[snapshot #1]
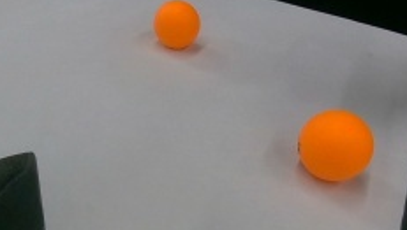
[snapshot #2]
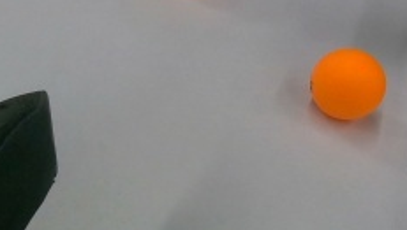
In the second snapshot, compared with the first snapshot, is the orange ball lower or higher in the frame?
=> Higher.
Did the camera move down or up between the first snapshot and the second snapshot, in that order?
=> Down.
